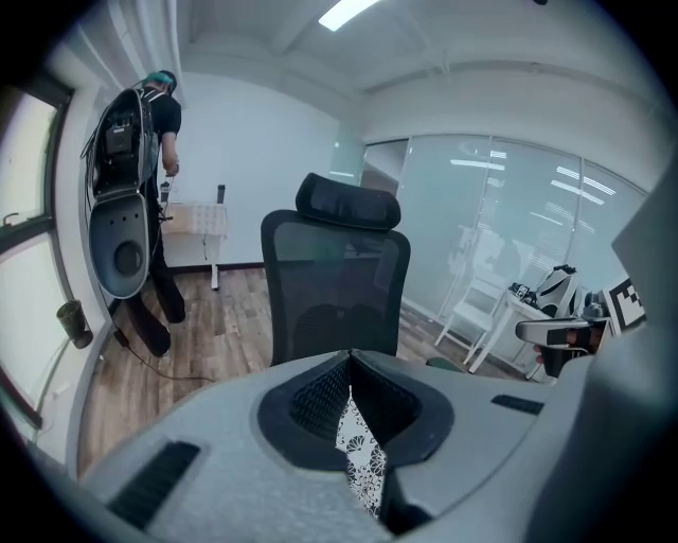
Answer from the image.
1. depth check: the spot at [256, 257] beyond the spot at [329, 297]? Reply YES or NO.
YES.
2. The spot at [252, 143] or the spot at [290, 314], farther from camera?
My answer is the spot at [252, 143].
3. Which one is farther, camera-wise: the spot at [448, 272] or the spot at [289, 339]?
The spot at [448, 272] is more distant.
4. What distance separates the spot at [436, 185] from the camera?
Approximately 5.5 feet.
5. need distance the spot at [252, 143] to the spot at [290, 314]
About 7.0 feet, straight-line.
